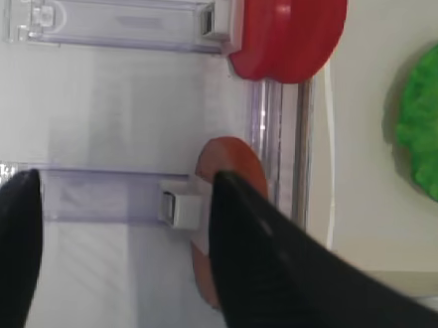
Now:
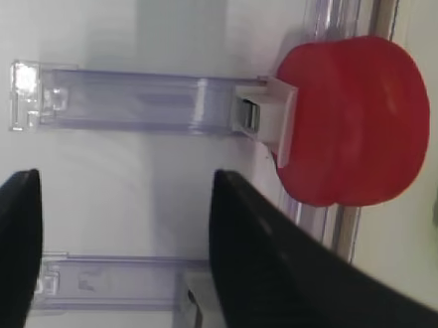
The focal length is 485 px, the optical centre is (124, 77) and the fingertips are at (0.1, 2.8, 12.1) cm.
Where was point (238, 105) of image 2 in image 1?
[200, 21]
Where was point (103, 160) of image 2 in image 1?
[86, 73]
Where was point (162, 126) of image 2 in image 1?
[136, 43]
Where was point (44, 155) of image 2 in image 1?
[33, 68]
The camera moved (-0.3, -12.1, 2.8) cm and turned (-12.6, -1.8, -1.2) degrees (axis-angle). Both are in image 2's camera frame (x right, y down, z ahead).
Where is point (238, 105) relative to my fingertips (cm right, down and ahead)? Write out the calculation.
Same point in image 1: (200, 21)
Lens distortion: small
With the camera's turn undone = (200, 21) rotated by (12.6, 1.8, 1.2) degrees = (222, -91)
Disparity in y = -91 - 105 = -196 px
Pixels from centre = -91 - 77 = -168 px
Depth = (focal length * move down - pixels from centre * move ahead) / disparity = (485 * (-12.1) - (-168) * 2.8) / (-196) = (-5868.5 - (-470.4)) / (-196) = -5398.1 / (-196) = 27.5 cm
Right of the camera = (x - centre x) * depth / focal length = (238 - 124) * 27.5 / 485 = 6.5 cm
Down from the camera = (y - centre y) * depth / focal length = (105 - 77) * 27.5 / 485 = 1.6 cm
From the fingertips = (right, down, depth) - fingertips = (6.5, 1.6, 27.5) - (0.1, 2.8, 12.1) = (6.4, -1.2, 15.4) cm
Between the fingers? no
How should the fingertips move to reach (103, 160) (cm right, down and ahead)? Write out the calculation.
Same point in image 1: (86, 73)
Lens distortion: small
With the camera's turn undone = (86, 73) rotated by (12.6, 1.8, 1.2) degrees = (102, -36)
Disparity in y = -36 - 160 = -196 px
Pixels from centre = -36 - 77 = -113 px
Depth = (focal length * move down - pixels from centre * move ahead) / disparity = (485 * (-12.1) - (-113) * 2.8) / (-196) = (-5868.5 - (-316.4)) / (-196) = -5552.1 / (-196) = 28.3 cm
Right of the camera = (x - centre x) * depth / focal length = (103 - 124) * 28.3 / 485 = -1.2 cm
Down from the camera = (y - centre y) * depth / focal length = (160 - 77) * 28.3 / 485 = 4.8 cm
From the fingertips = (right, down, depth) - fingertips = (-1.2, 4.8, 28.3) - (0.1, 2.8, 12.1) = (-1.3, 2.0, 16.2) cm
Between the fingers? no
